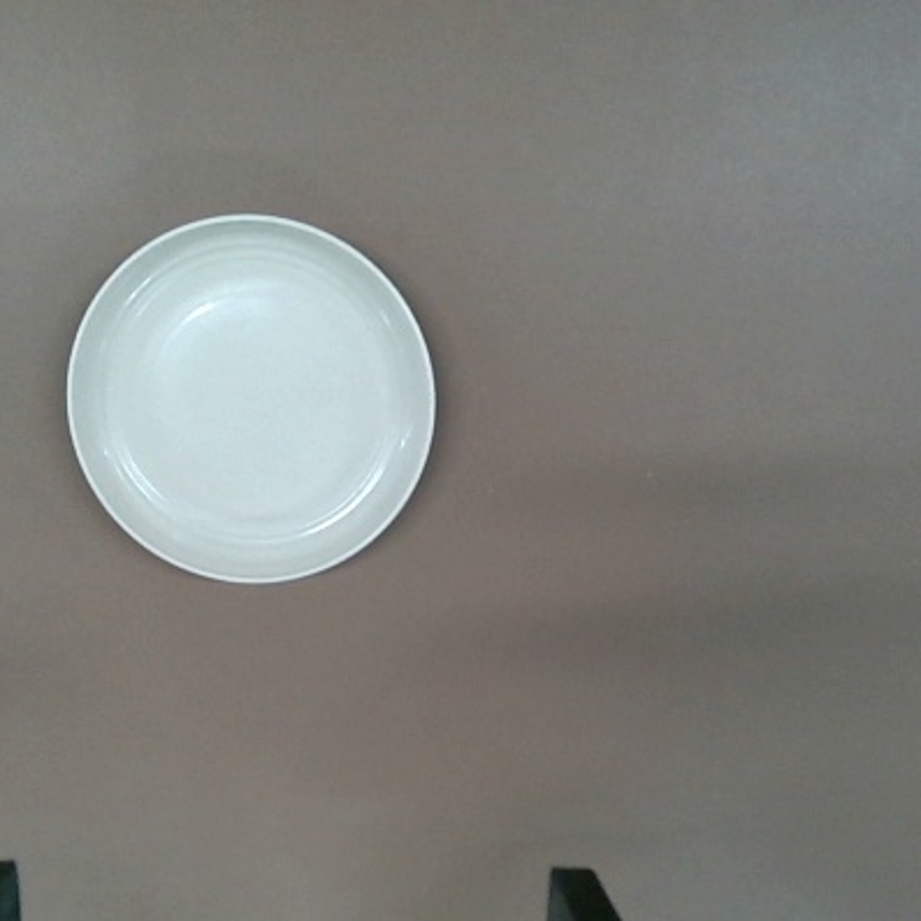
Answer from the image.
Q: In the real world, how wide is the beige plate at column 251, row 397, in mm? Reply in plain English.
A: The beige plate at column 251, row 397 is roughly 199 mm across.
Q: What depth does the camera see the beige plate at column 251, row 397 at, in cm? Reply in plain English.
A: The range from the camera to the beige plate at column 251, row 397 is 50.5 cm.
